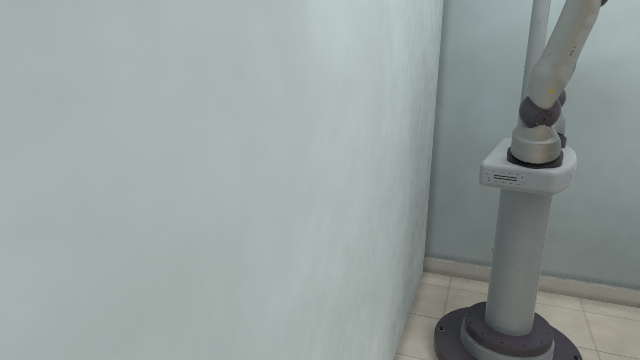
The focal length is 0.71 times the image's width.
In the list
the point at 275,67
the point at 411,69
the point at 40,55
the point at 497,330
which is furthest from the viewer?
the point at 497,330

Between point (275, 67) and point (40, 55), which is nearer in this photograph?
point (40, 55)

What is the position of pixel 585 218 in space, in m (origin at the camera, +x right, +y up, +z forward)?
(1.234, -0.179, 2.116)

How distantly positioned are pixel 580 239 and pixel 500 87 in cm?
81.3

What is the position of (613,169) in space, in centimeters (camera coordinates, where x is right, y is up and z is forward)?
(130.5, 4.7, 202.3)

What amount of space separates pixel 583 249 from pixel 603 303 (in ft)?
0.886

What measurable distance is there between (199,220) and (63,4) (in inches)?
8.75

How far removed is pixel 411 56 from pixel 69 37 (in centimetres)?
128.2

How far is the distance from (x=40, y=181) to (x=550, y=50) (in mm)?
1266

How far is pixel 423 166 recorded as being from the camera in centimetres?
202.0

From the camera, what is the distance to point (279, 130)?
591 millimetres

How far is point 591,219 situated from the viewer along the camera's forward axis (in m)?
2.108

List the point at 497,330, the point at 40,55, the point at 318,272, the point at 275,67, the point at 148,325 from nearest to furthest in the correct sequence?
the point at 40,55
the point at 148,325
the point at 275,67
the point at 318,272
the point at 497,330

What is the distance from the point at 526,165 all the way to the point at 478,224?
0.987 meters

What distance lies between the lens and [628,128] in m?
1.962

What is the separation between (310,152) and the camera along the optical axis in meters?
0.703

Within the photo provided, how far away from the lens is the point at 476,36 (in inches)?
81.75

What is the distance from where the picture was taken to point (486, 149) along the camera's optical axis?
219.0 centimetres

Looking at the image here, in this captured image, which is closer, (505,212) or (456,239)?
(505,212)

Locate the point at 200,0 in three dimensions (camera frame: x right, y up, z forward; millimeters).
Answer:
(-107, 161, 408)

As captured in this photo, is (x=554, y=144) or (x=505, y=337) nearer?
(x=554, y=144)

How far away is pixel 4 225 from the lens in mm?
261

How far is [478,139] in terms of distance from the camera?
2.191 metres
